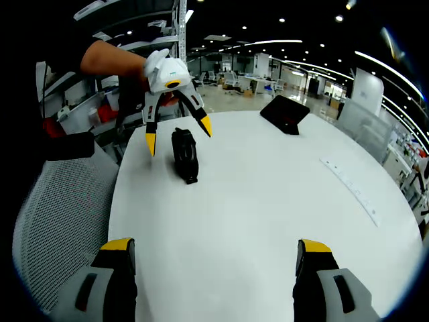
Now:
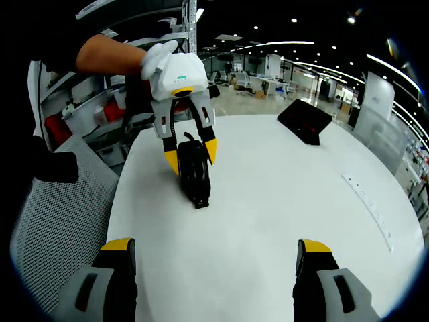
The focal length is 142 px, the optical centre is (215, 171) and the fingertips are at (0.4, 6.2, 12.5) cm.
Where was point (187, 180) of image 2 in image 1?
[179, 161]
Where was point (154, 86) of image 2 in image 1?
[152, 81]
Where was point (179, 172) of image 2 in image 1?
[173, 156]
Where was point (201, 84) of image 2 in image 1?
[187, 78]
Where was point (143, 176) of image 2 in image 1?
[141, 165]
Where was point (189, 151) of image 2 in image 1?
[180, 137]
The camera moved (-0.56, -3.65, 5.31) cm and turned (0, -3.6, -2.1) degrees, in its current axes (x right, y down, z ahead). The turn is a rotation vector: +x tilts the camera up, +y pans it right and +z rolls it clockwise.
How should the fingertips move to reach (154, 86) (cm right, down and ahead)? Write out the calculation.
Match in image 1: (152, 81)
Lens distortion: too large to triangulate
Estimated depth ~ 13.8 cm
Right of the camera ~ -7.4 cm
Down from the camera ~ -10.2 cm
Offset = (right, down, depth) - fingertips = (-7.4, -10.2, 13.8) - (0.4, 6.2, 12.5) = (-7.8, -16.4, 1.3) cm
Between the fingers? no
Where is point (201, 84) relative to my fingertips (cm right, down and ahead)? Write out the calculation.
Match in image 1: (187, 78)
Lens distortion: too large to triangulate
Estimated depth ~ 14.8 cm
Right of the camera ~ -1.7 cm
Down from the camera ~ -10.4 cm
Offset = (right, down, depth) - fingertips = (-1.7, -10.4, 14.8) - (0.4, 6.2, 12.5) = (-2.1, -16.6, 2.3) cm
Between the fingers? no
